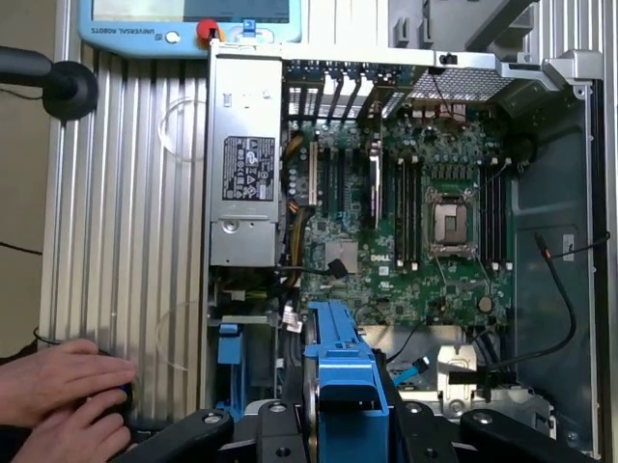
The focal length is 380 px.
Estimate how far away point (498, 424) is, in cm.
9.3
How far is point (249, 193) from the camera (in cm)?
37.8
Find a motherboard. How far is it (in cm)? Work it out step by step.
Location: (407, 192)
Edges: (396, 117), (402, 324)
Size in the image = sqrt((402 - 396)^2 + (324 - 117)^2) = 207 px
Real size ≈ 29.3 cm
Distance from the camera = focal length * real size / size in the image = 380 * 29.3 / 207 = 53.8 cm
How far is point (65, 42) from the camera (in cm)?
54.6
